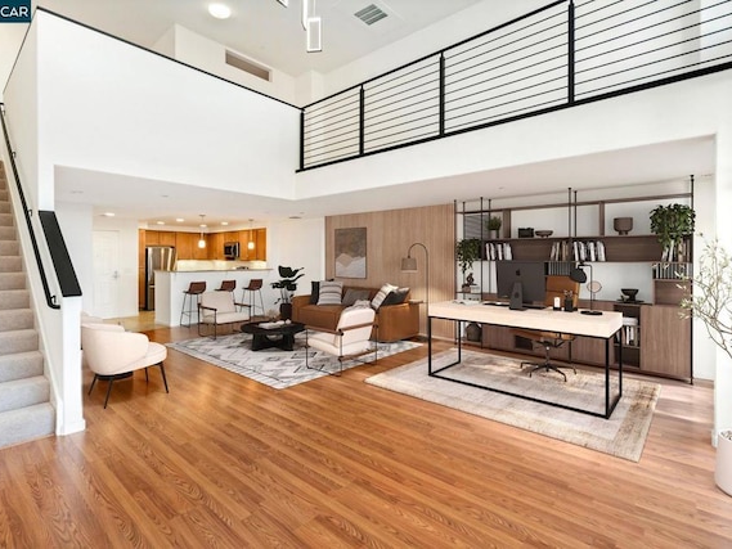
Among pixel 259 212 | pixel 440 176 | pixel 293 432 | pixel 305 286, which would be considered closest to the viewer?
pixel 293 432

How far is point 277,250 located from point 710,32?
9.33 m

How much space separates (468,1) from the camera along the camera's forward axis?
20.3ft

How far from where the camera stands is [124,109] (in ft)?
14.7

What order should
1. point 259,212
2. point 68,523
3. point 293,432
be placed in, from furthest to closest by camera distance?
1. point 259,212
2. point 293,432
3. point 68,523

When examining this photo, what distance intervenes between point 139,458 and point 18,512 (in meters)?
0.74

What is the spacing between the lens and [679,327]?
503 centimetres

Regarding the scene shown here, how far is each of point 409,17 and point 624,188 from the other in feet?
14.2

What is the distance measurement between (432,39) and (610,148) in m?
4.37

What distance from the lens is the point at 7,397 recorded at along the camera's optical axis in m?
3.23

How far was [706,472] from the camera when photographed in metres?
2.89

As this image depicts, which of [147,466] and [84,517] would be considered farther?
[147,466]

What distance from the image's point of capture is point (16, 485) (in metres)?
2.54

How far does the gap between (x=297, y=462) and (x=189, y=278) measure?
7323 millimetres

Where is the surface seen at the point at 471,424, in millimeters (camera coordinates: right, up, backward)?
(970, -1393, -3662)

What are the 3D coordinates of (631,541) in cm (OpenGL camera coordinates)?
(142, -144, -216)

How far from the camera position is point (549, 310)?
4.68 metres

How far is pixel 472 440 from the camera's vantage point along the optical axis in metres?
3.35

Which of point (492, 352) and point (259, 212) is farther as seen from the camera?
point (259, 212)

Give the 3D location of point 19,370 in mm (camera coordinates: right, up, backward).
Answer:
(-3197, -890, -3489)

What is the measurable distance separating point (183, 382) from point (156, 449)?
177 cm

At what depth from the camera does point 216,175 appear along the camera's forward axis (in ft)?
17.7
